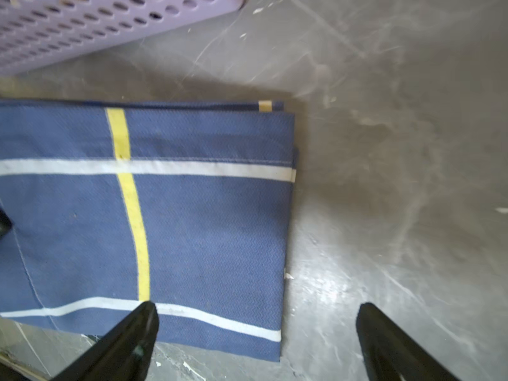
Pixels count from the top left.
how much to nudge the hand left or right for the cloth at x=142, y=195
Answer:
left: 2.9 inches
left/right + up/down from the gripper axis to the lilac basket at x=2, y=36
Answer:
left: 7.9 inches / up: 4.5 inches
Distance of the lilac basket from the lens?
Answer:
approx. 6.7 inches
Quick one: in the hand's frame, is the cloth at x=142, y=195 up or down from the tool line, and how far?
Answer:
up: 1.0 inches
